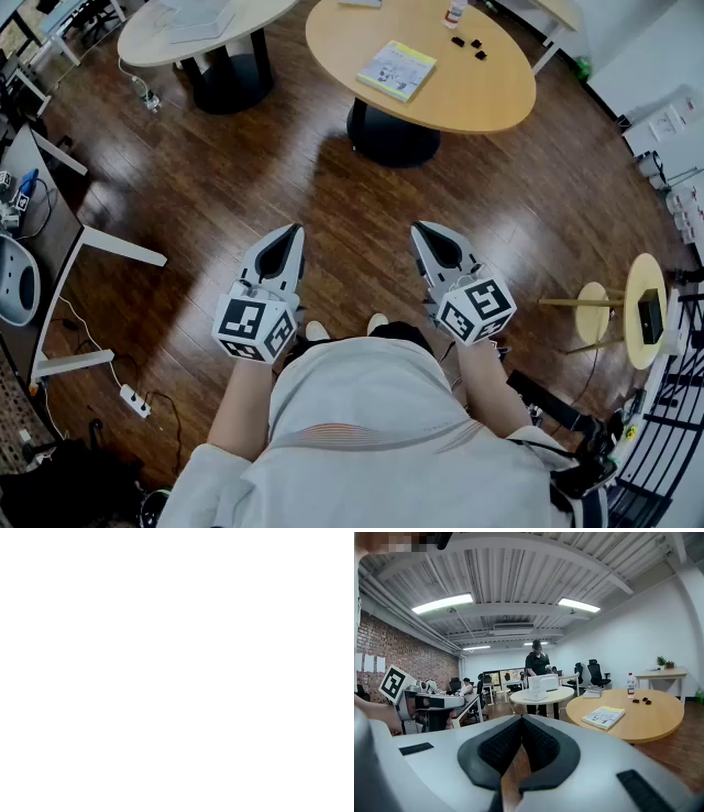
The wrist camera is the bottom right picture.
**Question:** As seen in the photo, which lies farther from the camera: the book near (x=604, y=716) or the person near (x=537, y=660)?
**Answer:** person

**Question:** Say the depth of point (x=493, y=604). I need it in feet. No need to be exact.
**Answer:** 7

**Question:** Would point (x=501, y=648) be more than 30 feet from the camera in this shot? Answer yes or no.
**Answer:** no

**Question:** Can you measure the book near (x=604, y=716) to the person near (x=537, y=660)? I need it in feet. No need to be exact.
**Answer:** 5

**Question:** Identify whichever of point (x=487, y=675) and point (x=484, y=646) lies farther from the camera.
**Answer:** point (x=487, y=675)

